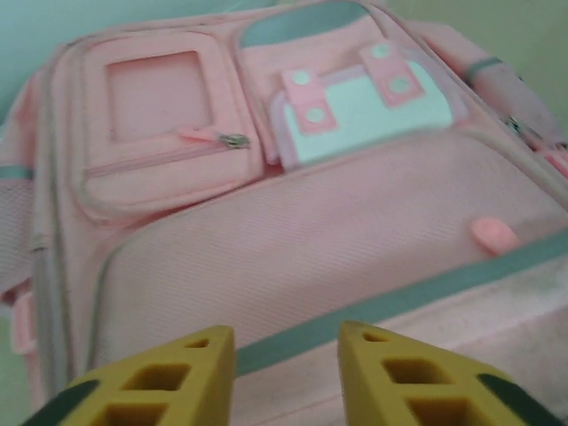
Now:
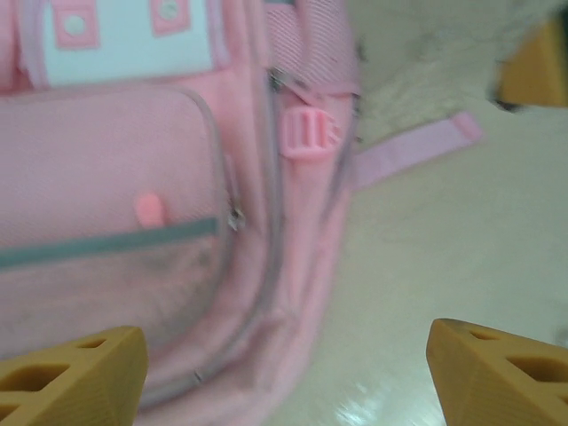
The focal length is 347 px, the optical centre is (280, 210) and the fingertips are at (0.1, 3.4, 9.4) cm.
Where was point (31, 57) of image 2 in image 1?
[283, 145]
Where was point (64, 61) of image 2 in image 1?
[311, 143]
